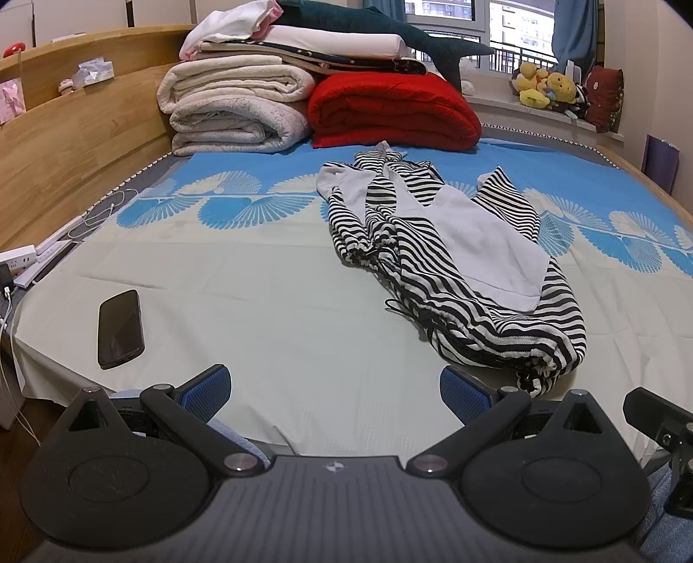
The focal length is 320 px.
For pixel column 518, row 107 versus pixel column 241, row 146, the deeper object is pixel column 518, row 107.
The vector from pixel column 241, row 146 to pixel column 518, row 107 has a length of 130.7 centimetres.
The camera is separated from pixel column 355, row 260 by 52.2 centimetres.
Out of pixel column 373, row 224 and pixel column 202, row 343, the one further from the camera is pixel column 373, row 224.
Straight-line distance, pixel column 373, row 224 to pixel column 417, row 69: 81.3 centimetres.
